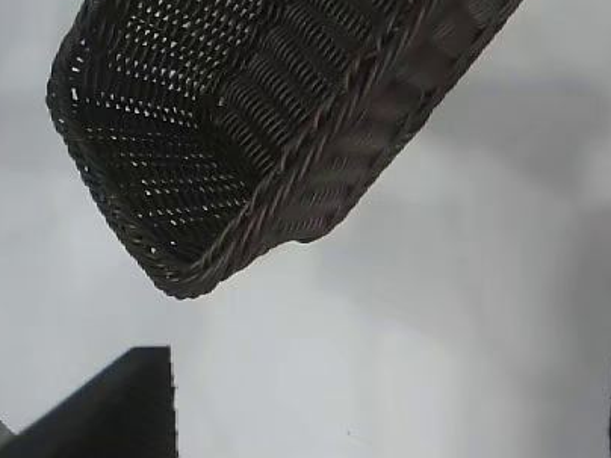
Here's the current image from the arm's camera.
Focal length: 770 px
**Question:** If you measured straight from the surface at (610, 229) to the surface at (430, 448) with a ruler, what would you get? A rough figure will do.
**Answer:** 5in

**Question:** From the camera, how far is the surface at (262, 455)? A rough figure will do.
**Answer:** 16in

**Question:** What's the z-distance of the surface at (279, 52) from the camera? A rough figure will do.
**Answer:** 18in

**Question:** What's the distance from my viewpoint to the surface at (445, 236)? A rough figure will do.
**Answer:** 15in

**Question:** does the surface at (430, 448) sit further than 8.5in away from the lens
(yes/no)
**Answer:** yes

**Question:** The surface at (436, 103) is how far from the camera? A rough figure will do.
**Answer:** 15in

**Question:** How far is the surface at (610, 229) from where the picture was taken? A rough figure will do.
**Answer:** 13in

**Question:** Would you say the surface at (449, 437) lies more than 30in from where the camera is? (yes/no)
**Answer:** no

